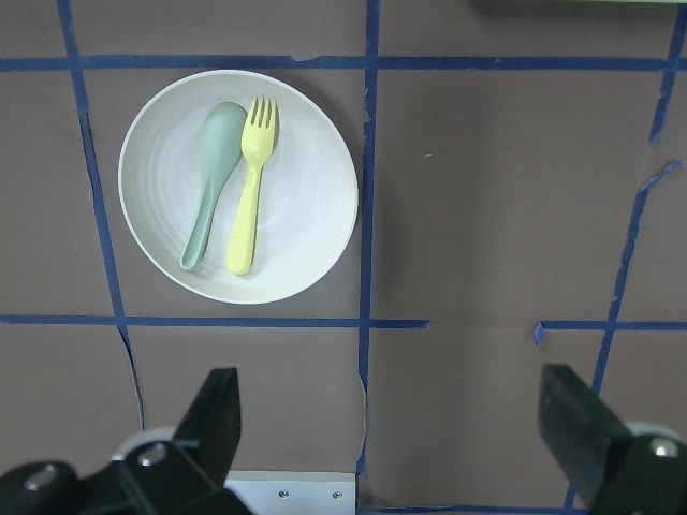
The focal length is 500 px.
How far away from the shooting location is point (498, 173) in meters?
0.43

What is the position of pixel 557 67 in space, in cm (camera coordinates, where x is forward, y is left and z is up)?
(39.7, -16.3, 15.0)

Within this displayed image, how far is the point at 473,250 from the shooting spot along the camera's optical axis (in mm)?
456

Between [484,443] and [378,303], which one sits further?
[484,443]

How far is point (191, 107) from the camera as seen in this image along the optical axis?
40.5cm

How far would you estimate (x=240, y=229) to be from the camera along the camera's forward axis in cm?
43.8

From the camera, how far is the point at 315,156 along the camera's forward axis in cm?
42.2

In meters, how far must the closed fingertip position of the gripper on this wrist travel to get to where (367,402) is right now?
0.38

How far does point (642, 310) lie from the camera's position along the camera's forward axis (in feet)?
1.56

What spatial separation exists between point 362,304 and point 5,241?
0.33 meters

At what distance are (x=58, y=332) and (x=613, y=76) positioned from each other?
553 millimetres

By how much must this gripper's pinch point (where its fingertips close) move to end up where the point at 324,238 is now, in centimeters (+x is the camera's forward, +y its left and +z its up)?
(27.9, 3.6, 5.4)

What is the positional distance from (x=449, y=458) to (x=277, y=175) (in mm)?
356

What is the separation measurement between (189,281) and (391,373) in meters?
0.22

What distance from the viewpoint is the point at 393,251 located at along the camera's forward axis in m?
0.46

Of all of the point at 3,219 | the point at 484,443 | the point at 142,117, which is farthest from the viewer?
the point at 484,443

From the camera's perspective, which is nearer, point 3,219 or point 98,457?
point 3,219

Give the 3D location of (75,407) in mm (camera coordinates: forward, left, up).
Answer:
(530, 293, -160)

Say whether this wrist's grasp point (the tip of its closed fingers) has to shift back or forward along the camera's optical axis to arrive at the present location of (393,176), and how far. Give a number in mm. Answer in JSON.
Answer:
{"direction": "forward", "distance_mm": 273}

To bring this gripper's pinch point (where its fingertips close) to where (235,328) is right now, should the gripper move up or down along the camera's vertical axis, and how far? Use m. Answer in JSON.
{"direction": "down", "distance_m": 0.033}

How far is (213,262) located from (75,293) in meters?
0.14

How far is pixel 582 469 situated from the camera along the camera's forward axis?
0.12 meters

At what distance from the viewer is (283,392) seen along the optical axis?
51.8cm

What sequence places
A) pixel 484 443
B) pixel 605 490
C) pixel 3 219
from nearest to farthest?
pixel 605 490 → pixel 3 219 → pixel 484 443

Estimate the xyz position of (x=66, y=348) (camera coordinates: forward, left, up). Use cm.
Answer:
(50.2, 28.7, -9.3)

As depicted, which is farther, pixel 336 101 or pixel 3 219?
pixel 3 219

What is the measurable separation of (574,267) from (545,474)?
24.9 centimetres
